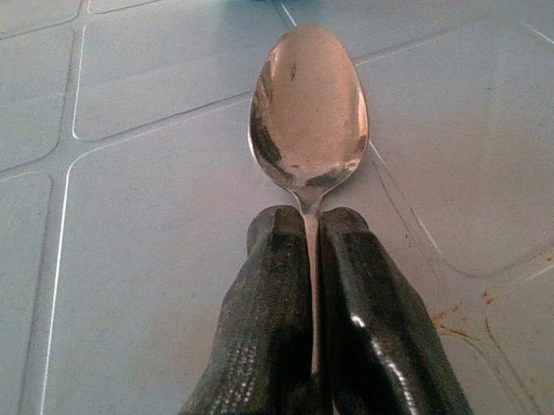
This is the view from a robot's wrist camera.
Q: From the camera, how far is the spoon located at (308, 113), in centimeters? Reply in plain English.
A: It's 11.9 centimetres away.
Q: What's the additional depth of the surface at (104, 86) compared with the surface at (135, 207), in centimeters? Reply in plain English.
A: Close to 3.7 centimetres.
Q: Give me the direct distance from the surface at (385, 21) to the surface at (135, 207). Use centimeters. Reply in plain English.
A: My estimate is 14.3 centimetres.
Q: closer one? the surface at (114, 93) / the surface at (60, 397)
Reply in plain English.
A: The surface at (60, 397).
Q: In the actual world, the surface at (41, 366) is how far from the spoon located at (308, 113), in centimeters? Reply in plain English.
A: Roughly 10.3 centimetres in a straight line.
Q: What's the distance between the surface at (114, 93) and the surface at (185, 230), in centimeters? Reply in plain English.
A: They're about 7.7 centimetres apart.
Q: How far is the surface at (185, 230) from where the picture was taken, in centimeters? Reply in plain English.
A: Maybe 10.5 centimetres.
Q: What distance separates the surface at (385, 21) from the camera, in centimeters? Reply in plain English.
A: 16.7 centimetres.
